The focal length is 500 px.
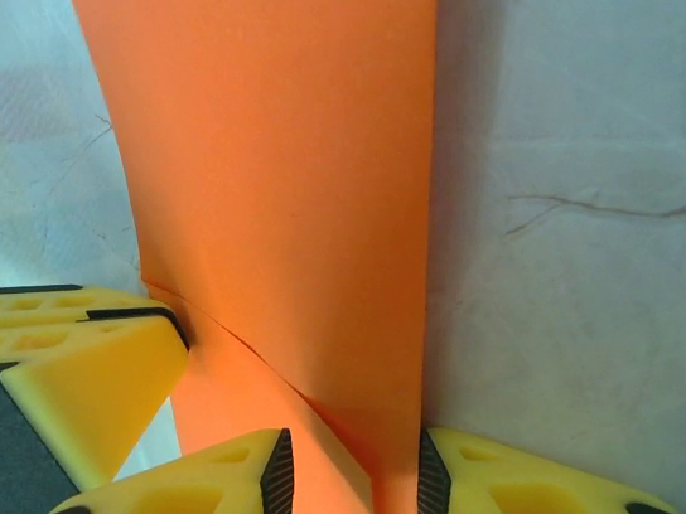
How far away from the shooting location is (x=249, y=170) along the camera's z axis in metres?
0.095

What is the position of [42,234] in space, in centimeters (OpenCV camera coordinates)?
(-11.2, -0.8, 18.4)

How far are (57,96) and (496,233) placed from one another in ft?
0.425

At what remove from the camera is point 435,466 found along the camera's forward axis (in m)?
0.075

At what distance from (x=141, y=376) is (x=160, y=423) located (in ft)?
0.217

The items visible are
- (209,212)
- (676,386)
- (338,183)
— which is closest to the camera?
(676,386)

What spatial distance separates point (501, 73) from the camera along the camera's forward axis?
0.201ft

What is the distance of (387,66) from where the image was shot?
0.070m

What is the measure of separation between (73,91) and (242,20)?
0.239ft

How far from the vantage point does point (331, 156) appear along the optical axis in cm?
8.1

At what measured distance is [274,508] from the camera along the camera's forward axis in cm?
7.8

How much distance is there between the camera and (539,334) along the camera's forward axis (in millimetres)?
70

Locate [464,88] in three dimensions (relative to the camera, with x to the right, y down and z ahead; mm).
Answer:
(16, -22, 65)

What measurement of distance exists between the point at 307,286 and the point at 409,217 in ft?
0.092

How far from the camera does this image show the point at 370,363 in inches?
3.54

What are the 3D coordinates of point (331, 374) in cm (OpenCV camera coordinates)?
(-0.2, 2.3, 9.8)

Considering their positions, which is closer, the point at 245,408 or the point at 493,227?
the point at 493,227

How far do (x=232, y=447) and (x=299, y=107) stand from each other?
0.057m

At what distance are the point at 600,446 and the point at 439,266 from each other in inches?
1.35

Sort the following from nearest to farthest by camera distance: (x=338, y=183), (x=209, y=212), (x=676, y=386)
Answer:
(x=676, y=386)
(x=338, y=183)
(x=209, y=212)

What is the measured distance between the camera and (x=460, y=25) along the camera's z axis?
6.3 centimetres

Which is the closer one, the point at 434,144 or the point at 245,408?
the point at 434,144

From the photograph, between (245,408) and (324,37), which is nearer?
(324,37)
